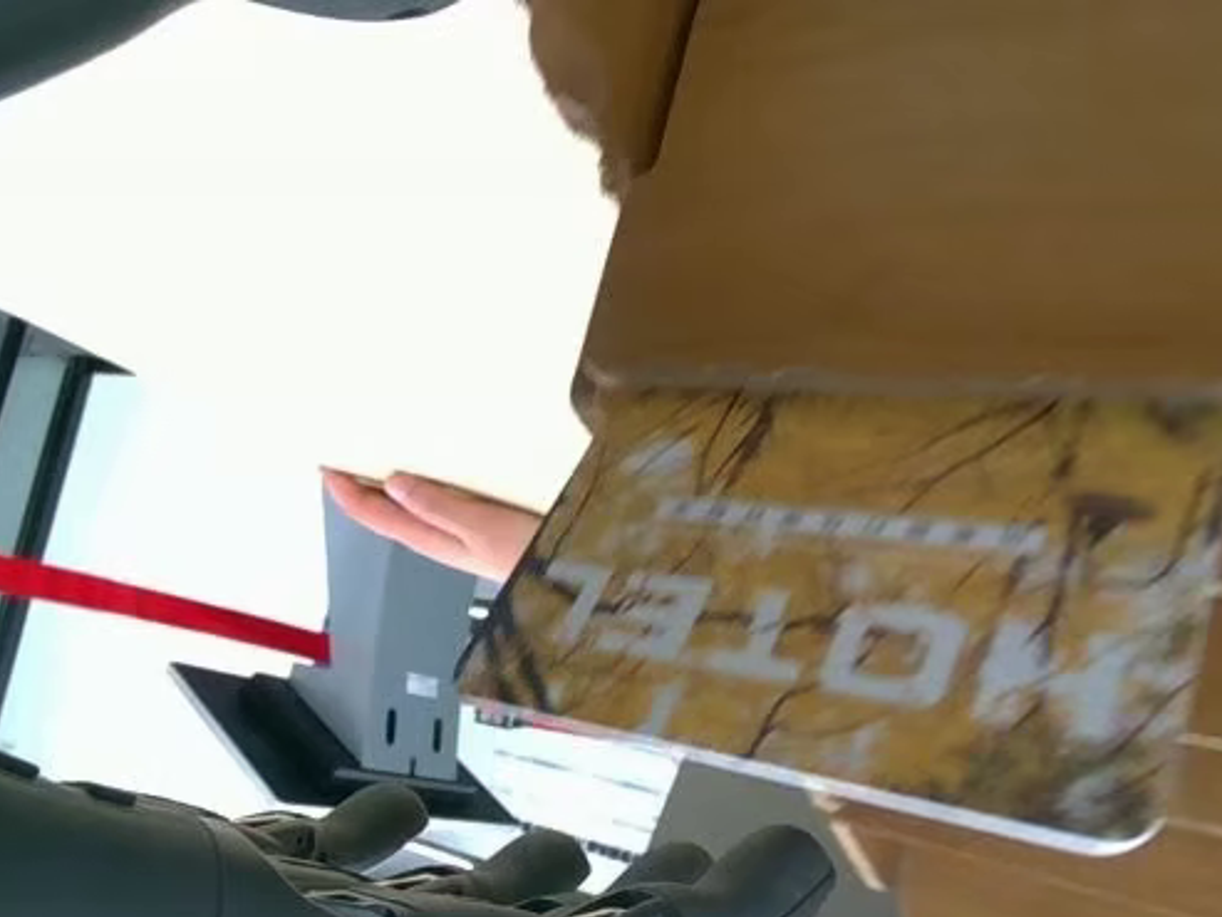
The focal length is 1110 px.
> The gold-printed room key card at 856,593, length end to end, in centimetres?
5.6 centimeters
